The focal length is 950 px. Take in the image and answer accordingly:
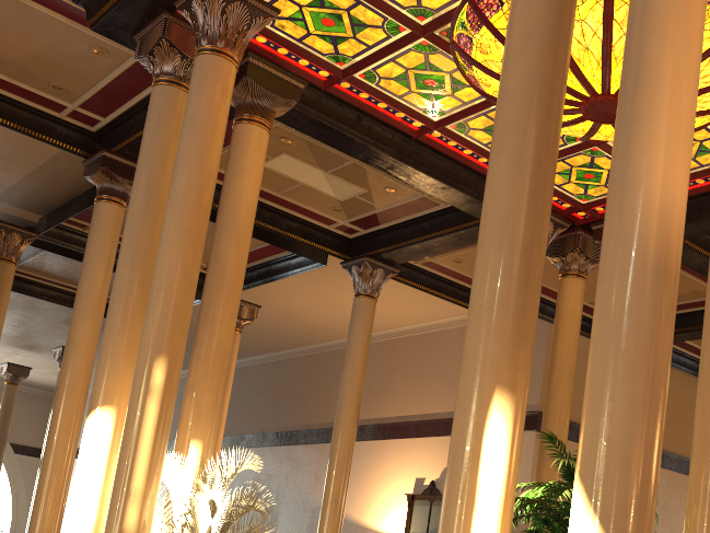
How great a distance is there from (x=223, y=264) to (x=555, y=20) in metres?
4.88

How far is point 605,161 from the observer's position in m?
10.9

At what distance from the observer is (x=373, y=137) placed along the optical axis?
11.0 m

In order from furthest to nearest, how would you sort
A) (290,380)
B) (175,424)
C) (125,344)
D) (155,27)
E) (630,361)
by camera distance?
(175,424) → (290,380) → (155,27) → (125,344) → (630,361)

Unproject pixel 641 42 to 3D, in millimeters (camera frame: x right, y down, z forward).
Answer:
(1251, -983, 4310)

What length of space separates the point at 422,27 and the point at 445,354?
979 centimetres

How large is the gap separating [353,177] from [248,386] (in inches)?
485

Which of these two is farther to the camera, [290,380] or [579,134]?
[290,380]

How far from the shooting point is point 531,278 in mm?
4637

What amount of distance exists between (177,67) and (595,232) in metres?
5.41

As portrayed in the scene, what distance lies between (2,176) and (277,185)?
441 centimetres

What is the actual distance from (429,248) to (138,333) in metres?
5.97

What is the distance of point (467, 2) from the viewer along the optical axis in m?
8.49

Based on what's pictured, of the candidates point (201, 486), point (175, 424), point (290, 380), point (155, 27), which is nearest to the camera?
point (201, 486)

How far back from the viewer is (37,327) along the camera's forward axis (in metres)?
24.6

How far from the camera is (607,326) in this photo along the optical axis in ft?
12.8

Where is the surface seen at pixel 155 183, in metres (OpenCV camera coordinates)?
(-1.74, -0.69, 8.94)

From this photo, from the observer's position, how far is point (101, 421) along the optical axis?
325 inches

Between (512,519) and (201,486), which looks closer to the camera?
(512,519)

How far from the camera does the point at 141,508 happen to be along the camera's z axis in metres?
7.40

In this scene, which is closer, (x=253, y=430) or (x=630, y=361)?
(x=630, y=361)

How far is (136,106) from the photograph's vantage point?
463 inches

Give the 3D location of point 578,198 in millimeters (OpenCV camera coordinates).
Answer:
(2772, -858, 11998)
